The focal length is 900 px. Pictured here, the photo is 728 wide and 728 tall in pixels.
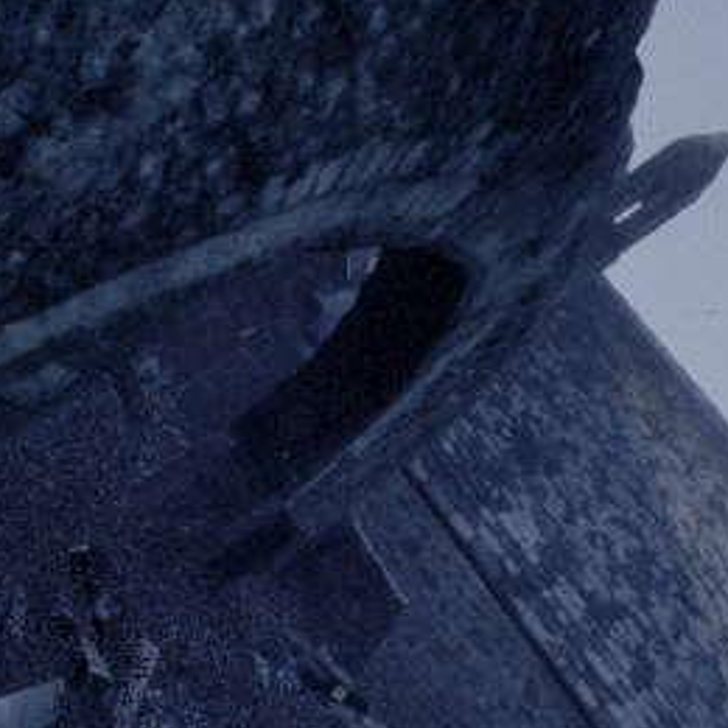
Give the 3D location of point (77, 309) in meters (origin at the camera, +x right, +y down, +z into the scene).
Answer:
(-1.06, -0.20, 3.18)

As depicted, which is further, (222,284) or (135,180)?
(222,284)

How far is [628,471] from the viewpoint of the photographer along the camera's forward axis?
1821 centimetres

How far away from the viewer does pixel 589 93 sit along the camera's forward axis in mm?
4581

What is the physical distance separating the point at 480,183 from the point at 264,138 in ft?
6.14

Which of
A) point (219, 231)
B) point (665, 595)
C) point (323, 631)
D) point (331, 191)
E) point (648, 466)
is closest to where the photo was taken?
point (219, 231)

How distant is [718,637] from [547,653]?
4215mm

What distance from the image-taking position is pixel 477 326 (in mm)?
7252

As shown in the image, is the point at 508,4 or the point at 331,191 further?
the point at 331,191

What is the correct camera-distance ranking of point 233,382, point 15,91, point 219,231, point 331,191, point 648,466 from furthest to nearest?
1. point 648,466
2. point 233,382
3. point 331,191
4. point 219,231
5. point 15,91

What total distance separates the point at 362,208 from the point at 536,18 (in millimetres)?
1022

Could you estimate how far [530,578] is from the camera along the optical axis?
49.5ft

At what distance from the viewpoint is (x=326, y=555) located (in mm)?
12454

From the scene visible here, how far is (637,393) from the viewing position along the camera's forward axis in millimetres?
19922

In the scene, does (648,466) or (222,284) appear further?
(648,466)

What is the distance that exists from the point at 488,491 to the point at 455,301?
973 cm

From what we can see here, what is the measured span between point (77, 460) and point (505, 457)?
10.2 m

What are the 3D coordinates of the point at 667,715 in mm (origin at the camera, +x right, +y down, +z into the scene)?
(4680, 5601, 15112)

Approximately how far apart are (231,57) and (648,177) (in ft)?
66.5

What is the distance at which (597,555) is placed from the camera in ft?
53.6

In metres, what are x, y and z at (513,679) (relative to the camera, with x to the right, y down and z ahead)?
(2.24, 4.95, 14.50)

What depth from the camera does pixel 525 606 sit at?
14627 millimetres

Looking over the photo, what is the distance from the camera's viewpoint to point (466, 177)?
4512mm
